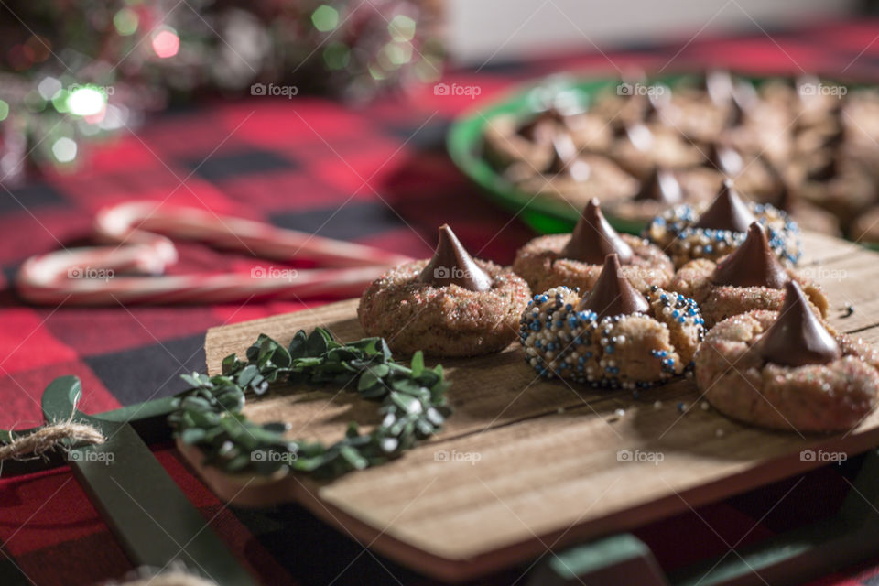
Determine the physical width of the peanut butter kiss cookie at x=611, y=333.
My estimate is 1.9 inches.
Which is of larger size, the green leaf garland or the candy cane at x=159, y=254?
The candy cane, in real size.
Planning a pinch grasp on the chocolate kiss candy at x=797, y=334: how wide is it?
I'd put it at 0.8 inches.
Who's farther from the camera here, the candy cane at x=159, y=254 or the chocolate kiss candy at x=797, y=334?
Looks like the candy cane.
